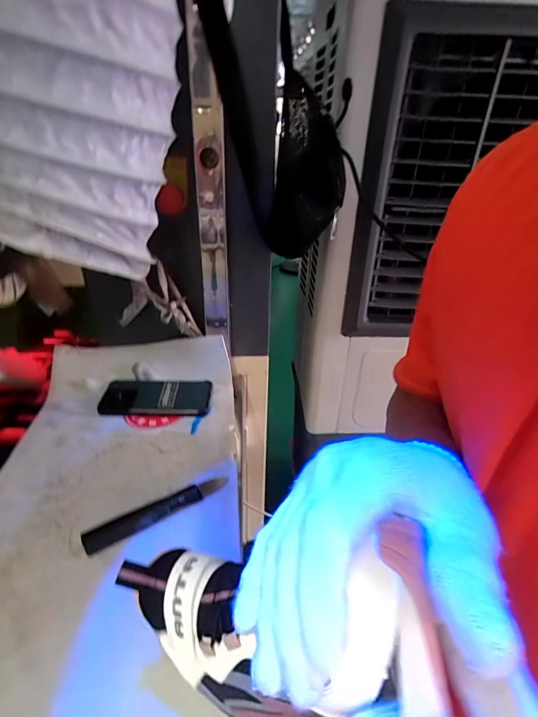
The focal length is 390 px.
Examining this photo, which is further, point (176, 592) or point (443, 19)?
point (443, 19)

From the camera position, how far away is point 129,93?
344 mm

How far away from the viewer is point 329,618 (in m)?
0.152

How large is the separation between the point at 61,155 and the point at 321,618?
402 mm

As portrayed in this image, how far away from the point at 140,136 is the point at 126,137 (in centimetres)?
1.6

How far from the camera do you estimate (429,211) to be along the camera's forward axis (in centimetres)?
70.0

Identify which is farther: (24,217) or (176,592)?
(24,217)

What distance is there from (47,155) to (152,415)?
0.357 metres

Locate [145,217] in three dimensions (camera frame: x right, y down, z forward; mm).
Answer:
(-136, -156, 426)

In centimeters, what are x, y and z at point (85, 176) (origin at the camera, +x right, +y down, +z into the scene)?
(-17.2, -17.1, 36.2)

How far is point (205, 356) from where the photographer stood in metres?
0.640

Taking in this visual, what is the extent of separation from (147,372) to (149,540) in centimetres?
29.5

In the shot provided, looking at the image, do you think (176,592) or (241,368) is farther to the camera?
(241,368)

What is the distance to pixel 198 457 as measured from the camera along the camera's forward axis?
20.77 inches

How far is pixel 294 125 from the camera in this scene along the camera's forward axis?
1.936 feet

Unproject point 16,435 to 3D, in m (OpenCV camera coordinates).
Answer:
(-0.404, 0.123, 0.616)

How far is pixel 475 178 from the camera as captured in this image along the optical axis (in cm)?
25.1

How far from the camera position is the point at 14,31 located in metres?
0.287

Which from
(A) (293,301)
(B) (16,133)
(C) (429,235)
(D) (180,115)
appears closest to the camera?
(B) (16,133)

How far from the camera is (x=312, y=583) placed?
0.158m

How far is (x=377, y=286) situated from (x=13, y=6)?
2.053 feet

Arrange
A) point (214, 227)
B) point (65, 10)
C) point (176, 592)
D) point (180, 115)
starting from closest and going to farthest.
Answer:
point (176, 592) < point (65, 10) < point (180, 115) < point (214, 227)
